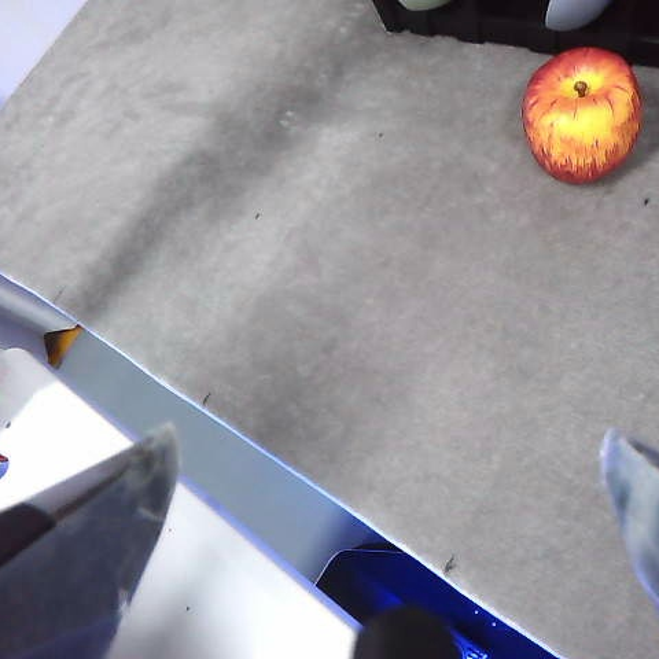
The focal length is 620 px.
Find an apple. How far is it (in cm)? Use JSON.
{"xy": [581, 106], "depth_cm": 35.3}
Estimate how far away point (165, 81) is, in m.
0.647
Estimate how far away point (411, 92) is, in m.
0.503
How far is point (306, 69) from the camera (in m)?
0.567
